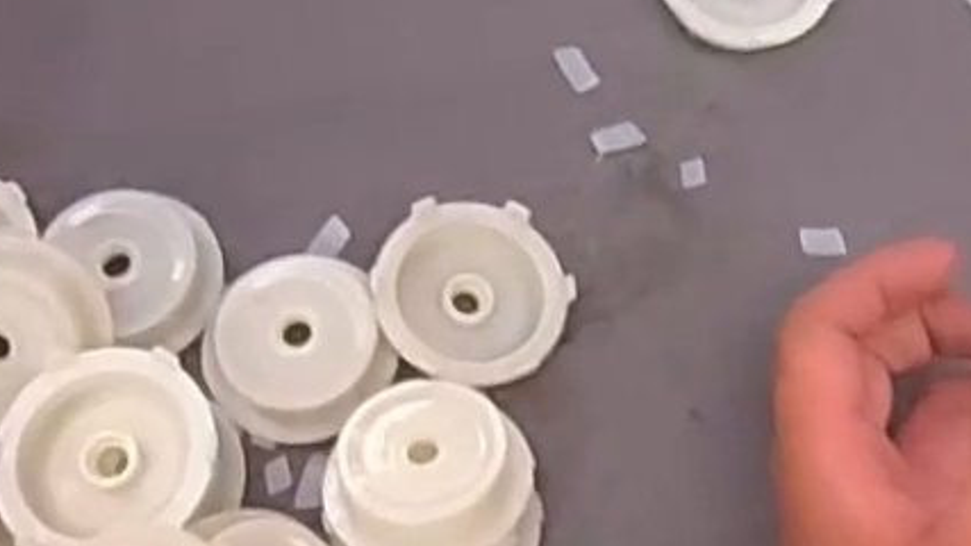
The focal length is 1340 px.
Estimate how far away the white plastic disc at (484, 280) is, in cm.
38.5
